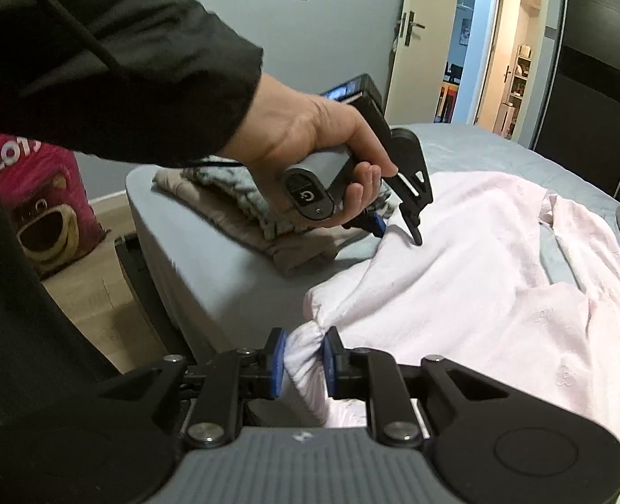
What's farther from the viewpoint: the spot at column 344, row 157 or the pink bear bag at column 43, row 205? pink bear bag at column 43, row 205
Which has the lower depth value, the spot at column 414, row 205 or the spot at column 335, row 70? spot at column 414, row 205
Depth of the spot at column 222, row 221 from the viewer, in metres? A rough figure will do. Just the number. 0.45
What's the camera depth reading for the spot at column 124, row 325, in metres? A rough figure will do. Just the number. 0.87
